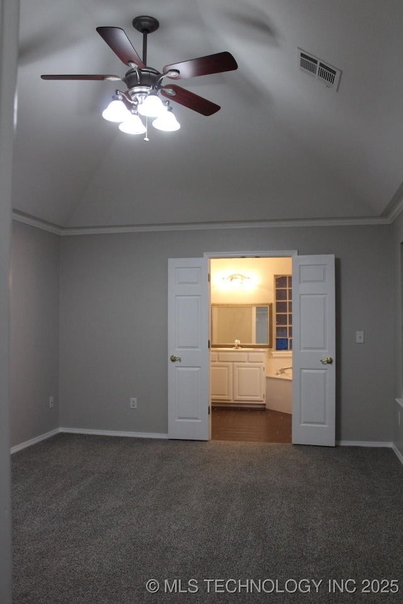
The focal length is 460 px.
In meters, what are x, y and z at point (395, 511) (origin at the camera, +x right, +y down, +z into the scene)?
(1.42, 1.54, 3.37)

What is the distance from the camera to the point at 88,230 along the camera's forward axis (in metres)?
5.70

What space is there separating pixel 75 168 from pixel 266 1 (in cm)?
283

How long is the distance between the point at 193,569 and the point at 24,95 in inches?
137

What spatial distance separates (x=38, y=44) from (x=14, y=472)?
353cm

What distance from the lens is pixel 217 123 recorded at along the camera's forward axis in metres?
4.24

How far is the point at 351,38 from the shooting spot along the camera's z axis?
2.40 m

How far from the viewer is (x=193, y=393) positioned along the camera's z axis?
532 cm

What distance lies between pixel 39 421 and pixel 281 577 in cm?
362

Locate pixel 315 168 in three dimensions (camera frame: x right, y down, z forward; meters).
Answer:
(1.17, -1.37, 4.70)

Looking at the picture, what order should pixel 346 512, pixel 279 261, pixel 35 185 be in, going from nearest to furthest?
pixel 346 512 → pixel 35 185 → pixel 279 261

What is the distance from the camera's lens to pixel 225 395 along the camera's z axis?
7465 millimetres

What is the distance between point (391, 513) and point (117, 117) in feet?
10.8

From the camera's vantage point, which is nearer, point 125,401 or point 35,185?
point 35,185

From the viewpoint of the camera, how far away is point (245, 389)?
7.41m

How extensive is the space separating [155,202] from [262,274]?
3291mm

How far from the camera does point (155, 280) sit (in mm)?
5566

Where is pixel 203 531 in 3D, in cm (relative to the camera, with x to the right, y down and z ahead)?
(1, 154, 307)

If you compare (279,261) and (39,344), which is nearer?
(39,344)

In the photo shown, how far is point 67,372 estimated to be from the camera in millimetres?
5711

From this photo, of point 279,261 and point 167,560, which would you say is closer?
point 167,560

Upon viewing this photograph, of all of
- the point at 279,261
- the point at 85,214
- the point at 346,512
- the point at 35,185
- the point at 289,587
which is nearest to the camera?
the point at 289,587

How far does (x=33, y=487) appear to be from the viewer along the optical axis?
12.5 feet
